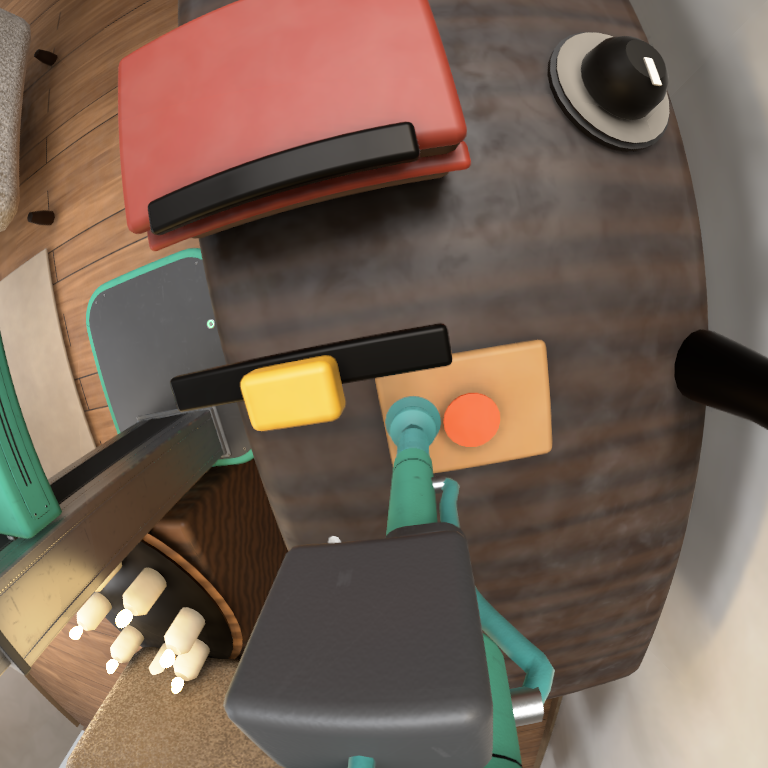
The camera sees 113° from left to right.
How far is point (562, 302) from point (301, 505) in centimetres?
29.6

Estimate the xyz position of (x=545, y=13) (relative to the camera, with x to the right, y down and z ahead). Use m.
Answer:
(0.145, -0.332, 0.214)

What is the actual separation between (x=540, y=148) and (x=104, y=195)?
4.603 feet

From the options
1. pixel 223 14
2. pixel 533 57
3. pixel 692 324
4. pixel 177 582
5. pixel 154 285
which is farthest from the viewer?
pixel 154 285

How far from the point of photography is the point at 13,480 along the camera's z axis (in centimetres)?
33.2

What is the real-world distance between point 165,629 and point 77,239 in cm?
133.1

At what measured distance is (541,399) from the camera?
11.75 inches

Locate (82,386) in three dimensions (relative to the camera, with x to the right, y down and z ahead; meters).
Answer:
(-1.169, 0.010, 1.197)

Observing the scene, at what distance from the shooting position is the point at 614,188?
25.7cm

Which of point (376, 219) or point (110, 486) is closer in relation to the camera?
point (376, 219)

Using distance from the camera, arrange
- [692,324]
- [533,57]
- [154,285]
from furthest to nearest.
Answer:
[154,285], [692,324], [533,57]

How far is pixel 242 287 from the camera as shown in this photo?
30.3 cm

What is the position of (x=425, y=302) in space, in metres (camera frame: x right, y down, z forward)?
(0.032, -0.063, 0.297)

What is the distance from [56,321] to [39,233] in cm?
38.8

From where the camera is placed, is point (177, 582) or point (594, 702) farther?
point (594, 702)

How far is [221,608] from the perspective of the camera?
2.557 ft

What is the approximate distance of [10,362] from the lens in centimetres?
118.2

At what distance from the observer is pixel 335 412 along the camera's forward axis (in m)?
0.169

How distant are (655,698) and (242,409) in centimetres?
113.5

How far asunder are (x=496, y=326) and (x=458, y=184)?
11.6cm

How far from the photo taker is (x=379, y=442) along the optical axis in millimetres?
331

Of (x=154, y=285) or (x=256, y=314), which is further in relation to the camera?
(x=154, y=285)

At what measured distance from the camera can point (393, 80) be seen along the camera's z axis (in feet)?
0.552
